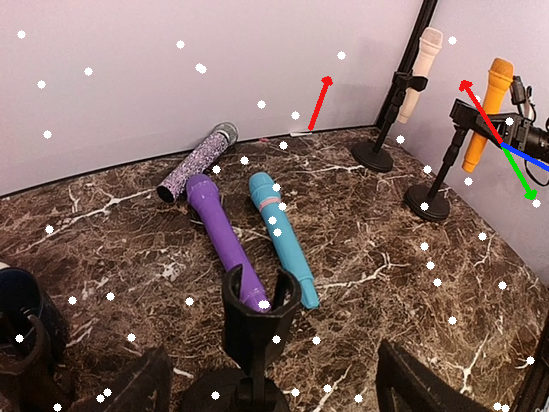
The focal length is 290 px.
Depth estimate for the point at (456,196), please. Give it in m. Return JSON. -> {"answer_m": 0.655}
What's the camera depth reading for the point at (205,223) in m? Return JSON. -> {"answer_m": 0.403}
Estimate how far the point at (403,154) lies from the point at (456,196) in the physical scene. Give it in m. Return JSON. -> {"answer_m": 0.187}
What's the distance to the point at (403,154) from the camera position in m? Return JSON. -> {"answer_m": 0.750}
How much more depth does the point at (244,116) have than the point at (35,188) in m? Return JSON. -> {"answer_m": 0.177}
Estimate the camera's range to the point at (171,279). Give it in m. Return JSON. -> {"answer_m": 0.355}
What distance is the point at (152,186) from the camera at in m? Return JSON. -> {"answer_m": 0.470}
